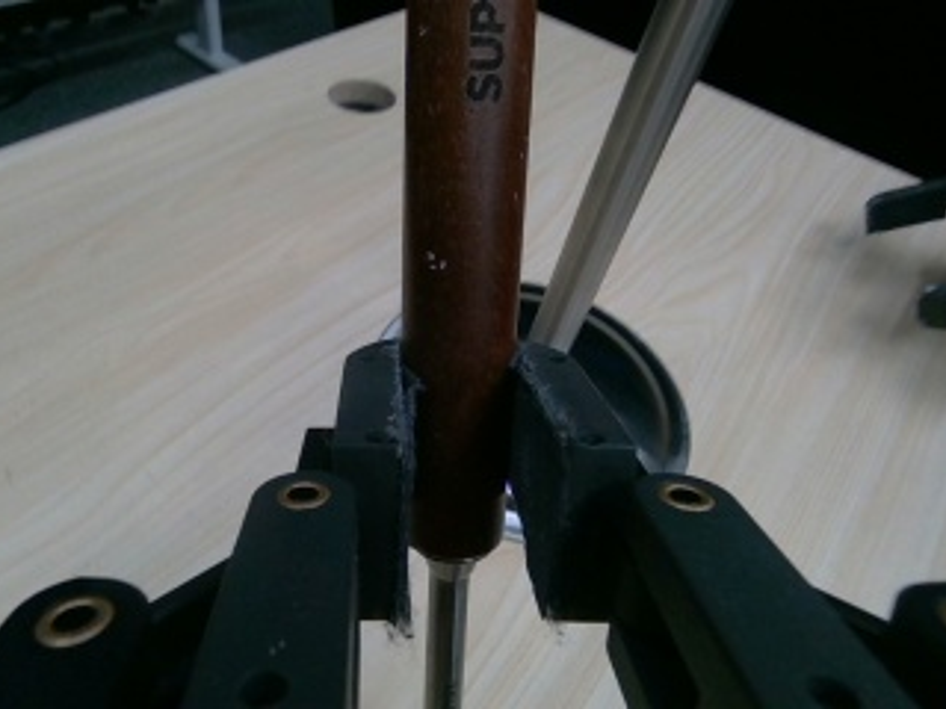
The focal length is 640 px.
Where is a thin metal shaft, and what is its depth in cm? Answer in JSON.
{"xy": [666, 60], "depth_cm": 17.8}
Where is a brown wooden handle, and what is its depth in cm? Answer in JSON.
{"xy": [471, 36], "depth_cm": 8.1}
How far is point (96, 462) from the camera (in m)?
0.251
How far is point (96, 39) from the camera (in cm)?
177.4
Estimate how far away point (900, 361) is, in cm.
34.9
